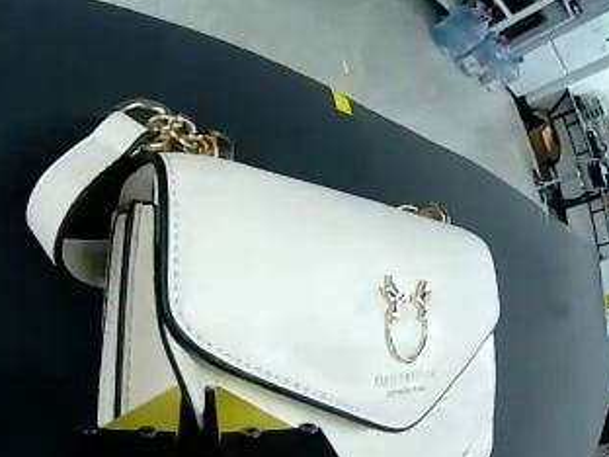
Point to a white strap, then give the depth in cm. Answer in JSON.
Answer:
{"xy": [59, 188], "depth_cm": 10.2}

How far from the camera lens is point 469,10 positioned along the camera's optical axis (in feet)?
8.78

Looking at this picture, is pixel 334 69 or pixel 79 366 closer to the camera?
pixel 79 366

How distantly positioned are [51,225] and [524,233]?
1.796 ft

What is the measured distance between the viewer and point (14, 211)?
0.12 meters

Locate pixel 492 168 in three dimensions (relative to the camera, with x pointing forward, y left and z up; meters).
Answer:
(2.913, -1.465, 0.448)

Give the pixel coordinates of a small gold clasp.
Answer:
(408,315)

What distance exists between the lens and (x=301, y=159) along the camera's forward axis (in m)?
0.22

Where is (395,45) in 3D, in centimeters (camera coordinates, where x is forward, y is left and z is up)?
(229.9, -60.0, 108.1)

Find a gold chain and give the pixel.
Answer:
(182, 135)

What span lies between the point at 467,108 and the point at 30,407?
3229 millimetres

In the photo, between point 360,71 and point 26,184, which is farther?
point 360,71

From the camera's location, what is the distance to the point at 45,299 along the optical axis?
116 millimetres

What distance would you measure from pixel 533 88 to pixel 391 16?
290.0cm

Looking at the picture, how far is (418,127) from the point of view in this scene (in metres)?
2.12

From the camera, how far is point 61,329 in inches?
4.62

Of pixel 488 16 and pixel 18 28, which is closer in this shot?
pixel 18 28

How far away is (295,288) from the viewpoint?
12.8cm

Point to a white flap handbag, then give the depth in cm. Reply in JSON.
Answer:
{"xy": [317, 305], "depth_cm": 13.2}

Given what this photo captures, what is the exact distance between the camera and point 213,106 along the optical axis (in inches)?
7.37

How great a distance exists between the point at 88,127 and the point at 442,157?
0.980ft
